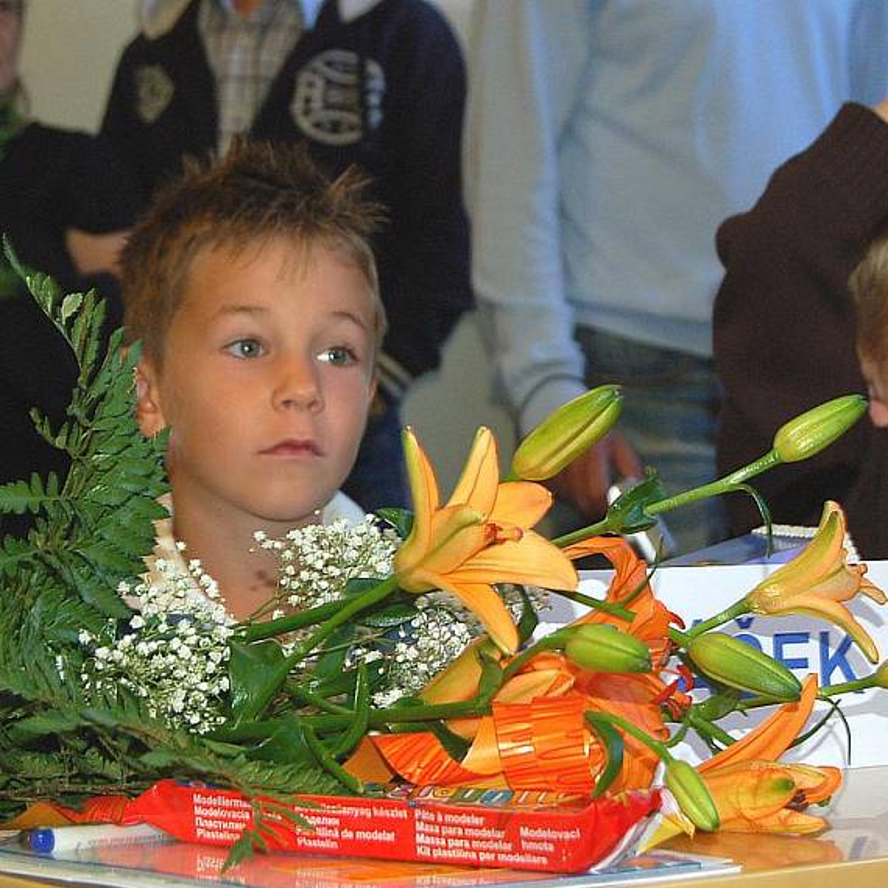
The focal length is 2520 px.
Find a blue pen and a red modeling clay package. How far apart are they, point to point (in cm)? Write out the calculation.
Blue pen: at (89, 837), depth ≈ 112.7 cm
Red modeling clay package: at (418, 823), depth ≈ 106.2 cm
Gap in the image plane ≈ 15.3 cm
Depth gap = 112.7 - 106.2 = 6.5 cm
Distance = √(gap in the image plane² + depth gap²) = √(15.3² + 6.5²) = 16.6 cm
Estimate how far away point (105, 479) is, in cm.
112.4
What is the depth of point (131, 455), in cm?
112.4
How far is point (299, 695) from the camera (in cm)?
112.5
